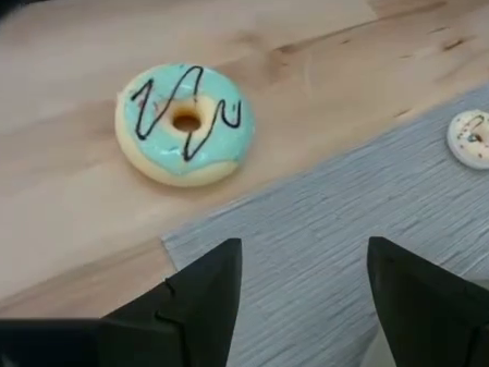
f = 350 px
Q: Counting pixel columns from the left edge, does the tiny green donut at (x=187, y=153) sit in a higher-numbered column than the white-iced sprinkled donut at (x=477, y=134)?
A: No
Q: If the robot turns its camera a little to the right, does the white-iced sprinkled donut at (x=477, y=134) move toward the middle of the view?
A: Yes
